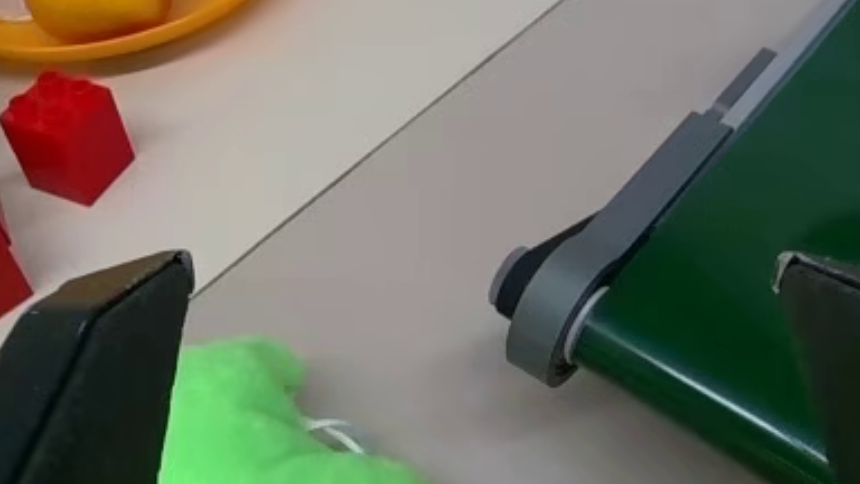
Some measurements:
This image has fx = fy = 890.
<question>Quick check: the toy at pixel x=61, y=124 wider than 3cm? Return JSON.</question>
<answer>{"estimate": true}</answer>
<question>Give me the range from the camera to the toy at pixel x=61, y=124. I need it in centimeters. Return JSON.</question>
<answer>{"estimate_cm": 31.9}</answer>
